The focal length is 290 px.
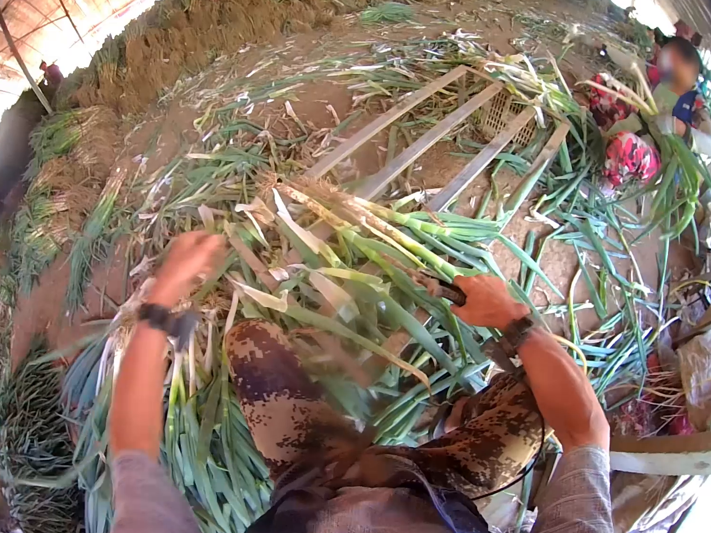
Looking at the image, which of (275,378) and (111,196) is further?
(111,196)

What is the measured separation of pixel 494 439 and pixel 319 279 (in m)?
0.513

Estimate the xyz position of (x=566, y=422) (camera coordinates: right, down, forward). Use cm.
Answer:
(27.9, 20.3, 27.0)

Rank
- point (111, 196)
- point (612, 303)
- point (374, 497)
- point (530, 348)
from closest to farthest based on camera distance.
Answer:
point (374, 497) < point (530, 348) < point (612, 303) < point (111, 196)

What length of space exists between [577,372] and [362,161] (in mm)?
1142

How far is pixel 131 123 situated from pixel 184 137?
0.920m

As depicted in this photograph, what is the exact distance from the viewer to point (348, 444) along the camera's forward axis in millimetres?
511

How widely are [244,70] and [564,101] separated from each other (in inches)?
84.60

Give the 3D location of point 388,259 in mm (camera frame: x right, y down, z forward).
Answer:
(73, -15, 649)

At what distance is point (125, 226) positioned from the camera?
1257 millimetres

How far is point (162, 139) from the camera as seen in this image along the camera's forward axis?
1.549 metres

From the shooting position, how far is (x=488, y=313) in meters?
0.435

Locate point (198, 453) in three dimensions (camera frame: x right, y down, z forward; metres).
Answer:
(-0.408, 0.483, 0.568)

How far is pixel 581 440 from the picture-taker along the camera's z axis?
22.9 cm

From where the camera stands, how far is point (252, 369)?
44.6 centimetres

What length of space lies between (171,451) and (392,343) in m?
0.694

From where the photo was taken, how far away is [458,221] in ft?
2.278

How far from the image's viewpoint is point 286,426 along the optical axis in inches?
17.59

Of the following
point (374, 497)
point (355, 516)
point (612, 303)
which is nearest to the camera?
point (355, 516)

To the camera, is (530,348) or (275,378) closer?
(530,348)

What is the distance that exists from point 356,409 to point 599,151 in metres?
1.577

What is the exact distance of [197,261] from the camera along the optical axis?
395mm
